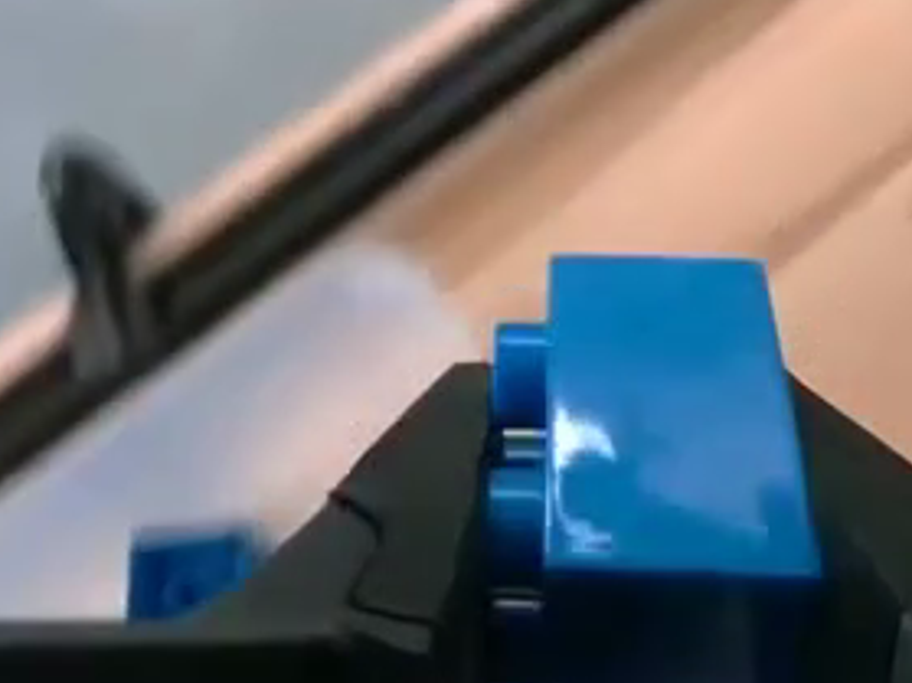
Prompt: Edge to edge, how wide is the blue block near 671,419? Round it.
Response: 2 cm

